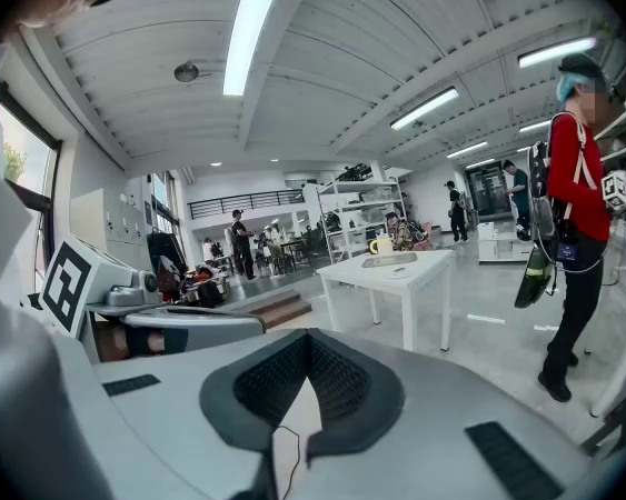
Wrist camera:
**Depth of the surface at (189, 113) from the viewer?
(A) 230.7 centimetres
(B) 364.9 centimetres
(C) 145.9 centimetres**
(C) 145.9 centimetres

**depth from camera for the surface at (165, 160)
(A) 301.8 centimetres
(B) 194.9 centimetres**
(B) 194.9 centimetres

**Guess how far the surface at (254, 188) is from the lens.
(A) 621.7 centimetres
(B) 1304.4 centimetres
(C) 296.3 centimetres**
(A) 621.7 centimetres

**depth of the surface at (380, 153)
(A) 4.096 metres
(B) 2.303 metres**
(A) 4.096 metres

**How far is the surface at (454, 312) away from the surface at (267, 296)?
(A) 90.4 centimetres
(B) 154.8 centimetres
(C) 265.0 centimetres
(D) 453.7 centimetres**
(C) 265.0 centimetres

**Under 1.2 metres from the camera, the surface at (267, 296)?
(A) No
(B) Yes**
(A) No

